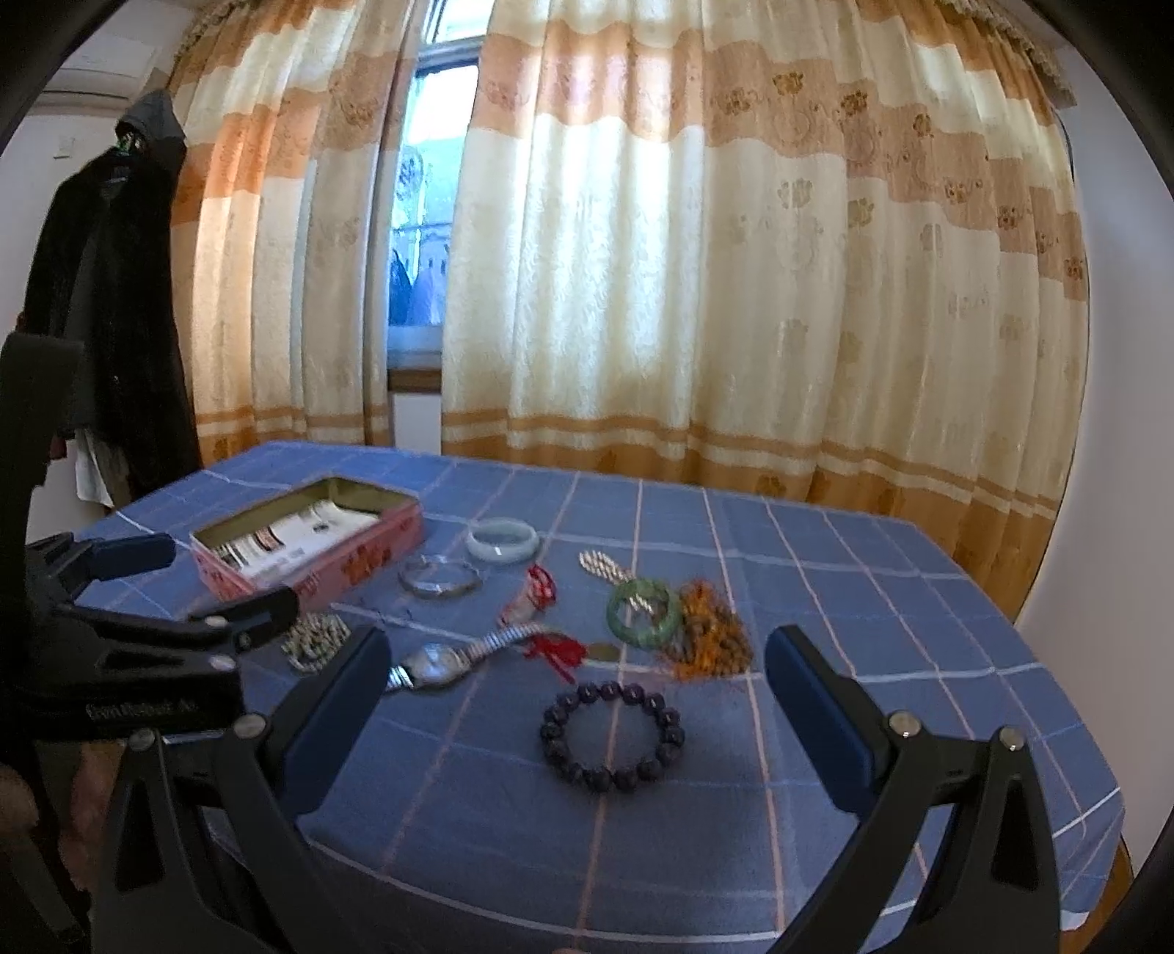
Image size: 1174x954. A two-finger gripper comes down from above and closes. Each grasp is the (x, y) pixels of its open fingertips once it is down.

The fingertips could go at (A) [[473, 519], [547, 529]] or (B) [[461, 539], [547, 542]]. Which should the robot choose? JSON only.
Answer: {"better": "B", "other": "misses"}

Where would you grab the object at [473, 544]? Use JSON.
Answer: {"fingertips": [[457, 542], [548, 542]]}

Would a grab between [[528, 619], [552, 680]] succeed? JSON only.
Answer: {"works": true}

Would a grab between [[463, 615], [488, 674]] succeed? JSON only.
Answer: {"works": false, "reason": "slips"}

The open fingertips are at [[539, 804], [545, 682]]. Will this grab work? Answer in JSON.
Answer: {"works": false, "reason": "slips"}

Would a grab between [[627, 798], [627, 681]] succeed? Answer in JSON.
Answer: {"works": true}

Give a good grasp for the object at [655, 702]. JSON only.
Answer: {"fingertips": [[597, 680], [626, 796]]}

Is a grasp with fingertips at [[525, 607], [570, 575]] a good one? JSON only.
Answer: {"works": false, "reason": "slips"}

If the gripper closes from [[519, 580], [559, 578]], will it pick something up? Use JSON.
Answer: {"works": true}

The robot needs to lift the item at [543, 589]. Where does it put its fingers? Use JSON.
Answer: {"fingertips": [[514, 582], [562, 577]]}

